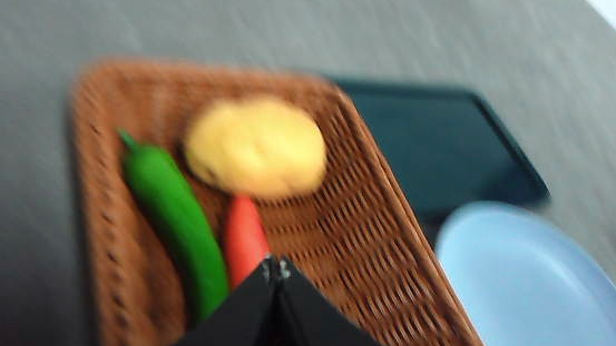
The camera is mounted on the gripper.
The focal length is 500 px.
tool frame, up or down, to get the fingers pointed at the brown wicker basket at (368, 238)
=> down
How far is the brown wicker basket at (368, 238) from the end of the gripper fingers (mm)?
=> 213
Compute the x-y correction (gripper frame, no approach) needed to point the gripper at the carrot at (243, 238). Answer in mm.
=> left 20, down 68
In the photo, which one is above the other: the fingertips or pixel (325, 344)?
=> the fingertips
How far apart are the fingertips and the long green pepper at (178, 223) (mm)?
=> 164
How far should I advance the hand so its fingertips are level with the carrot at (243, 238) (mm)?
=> 156
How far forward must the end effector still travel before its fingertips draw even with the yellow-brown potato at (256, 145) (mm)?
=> 180
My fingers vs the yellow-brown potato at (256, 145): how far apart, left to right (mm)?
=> left 12
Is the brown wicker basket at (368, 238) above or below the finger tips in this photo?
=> above
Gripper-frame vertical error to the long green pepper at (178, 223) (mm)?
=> down 53
